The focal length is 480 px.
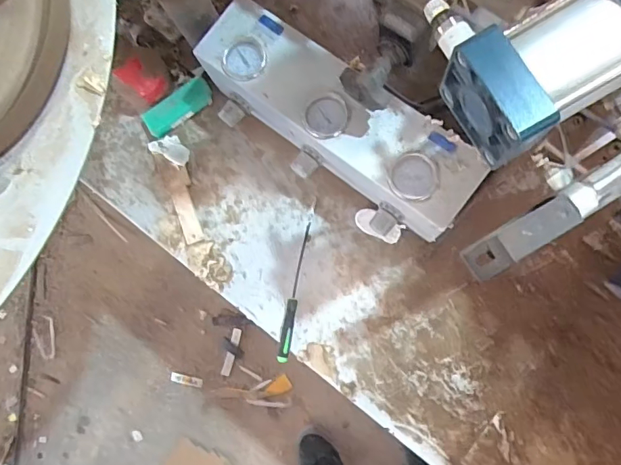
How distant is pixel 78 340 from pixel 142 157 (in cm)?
85.7

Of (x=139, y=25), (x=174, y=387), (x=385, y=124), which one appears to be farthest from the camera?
(x=174, y=387)

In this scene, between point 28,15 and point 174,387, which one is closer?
point 28,15

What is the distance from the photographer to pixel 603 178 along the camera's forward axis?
0.368 m

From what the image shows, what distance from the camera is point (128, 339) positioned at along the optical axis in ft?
4.373

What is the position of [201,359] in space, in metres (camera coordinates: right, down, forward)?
(-0.293, 0.343, 1.304)

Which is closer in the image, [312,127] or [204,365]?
[312,127]

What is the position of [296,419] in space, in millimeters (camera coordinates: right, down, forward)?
(-37, 494, 1273)

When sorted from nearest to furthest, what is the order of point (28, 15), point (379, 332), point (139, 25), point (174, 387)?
point (28, 15), point (379, 332), point (139, 25), point (174, 387)

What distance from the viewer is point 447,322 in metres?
0.658

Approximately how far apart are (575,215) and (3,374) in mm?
1550

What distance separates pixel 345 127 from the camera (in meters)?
0.585

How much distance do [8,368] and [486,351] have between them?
1.353 m

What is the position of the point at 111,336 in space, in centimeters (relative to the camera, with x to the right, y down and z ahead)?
(-55.5, 29.0, 135.0)

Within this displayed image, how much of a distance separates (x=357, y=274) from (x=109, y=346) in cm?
95.0

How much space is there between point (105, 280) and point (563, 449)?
3.906 ft

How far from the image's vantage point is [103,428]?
1.318 metres

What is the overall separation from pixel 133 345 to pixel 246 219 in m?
0.809

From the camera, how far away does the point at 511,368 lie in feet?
2.093

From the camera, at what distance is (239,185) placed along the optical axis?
0.716 metres

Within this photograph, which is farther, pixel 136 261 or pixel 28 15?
pixel 136 261

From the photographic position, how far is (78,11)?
0.417 m

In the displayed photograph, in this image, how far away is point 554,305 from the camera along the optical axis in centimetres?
64.1
